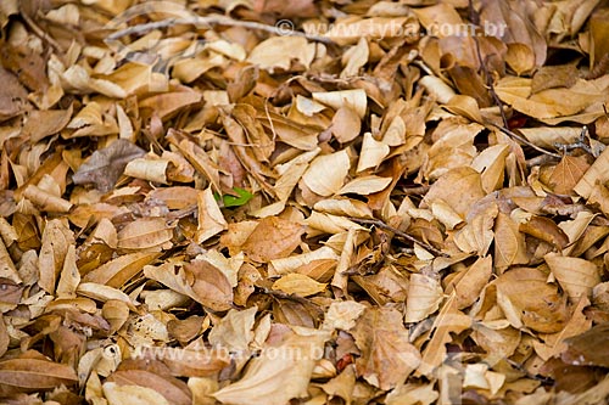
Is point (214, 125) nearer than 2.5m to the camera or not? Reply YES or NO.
YES.
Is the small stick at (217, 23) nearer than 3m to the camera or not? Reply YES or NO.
YES.
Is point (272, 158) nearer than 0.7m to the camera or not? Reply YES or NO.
NO.
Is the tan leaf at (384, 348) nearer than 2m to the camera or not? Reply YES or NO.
YES.
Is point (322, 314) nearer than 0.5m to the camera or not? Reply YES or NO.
NO.
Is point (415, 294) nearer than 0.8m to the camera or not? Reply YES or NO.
NO.
